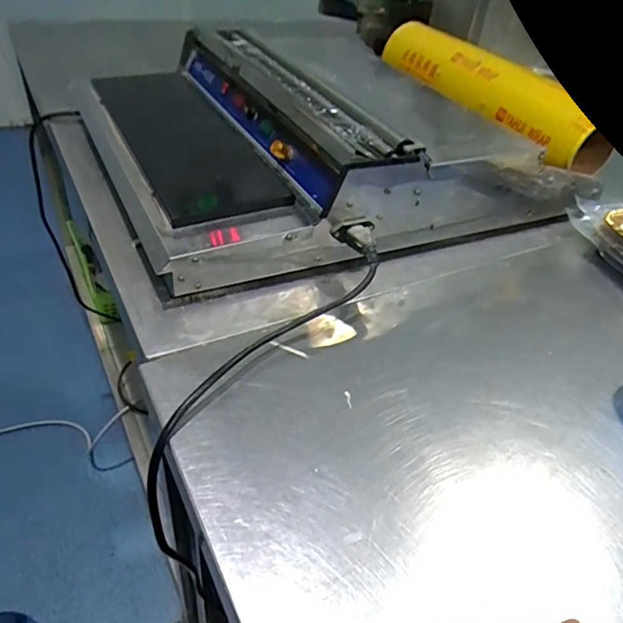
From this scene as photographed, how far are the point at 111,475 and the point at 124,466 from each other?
3.3 centimetres

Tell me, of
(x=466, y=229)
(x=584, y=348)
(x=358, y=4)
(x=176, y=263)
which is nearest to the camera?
(x=176, y=263)

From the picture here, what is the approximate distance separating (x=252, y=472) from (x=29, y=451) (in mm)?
990

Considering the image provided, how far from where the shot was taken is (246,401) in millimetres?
408

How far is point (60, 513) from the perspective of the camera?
1072 millimetres

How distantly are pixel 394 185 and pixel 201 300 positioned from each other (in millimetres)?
222

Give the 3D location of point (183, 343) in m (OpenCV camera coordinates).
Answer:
(-0.110, 0.027, 0.440)

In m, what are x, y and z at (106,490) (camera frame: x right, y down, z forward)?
(-0.442, 0.385, 1.097)

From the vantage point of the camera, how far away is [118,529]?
1.002 metres

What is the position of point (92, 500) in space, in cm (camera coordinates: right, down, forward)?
(-46.8, 40.3, 108.5)

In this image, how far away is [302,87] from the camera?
63.2 cm

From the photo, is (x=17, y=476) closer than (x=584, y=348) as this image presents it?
No

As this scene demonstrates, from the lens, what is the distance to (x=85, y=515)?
1.053m

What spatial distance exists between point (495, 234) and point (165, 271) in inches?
16.28

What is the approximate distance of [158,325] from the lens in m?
0.456

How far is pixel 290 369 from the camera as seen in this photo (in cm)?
44.2

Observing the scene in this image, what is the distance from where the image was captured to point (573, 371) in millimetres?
468

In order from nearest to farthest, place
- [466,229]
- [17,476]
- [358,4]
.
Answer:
[466,229] < [358,4] < [17,476]

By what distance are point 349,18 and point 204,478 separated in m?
1.179

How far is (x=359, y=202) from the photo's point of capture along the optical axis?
502 mm

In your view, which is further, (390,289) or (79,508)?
(79,508)

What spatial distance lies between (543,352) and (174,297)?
1.147 ft

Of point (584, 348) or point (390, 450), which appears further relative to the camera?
point (584, 348)
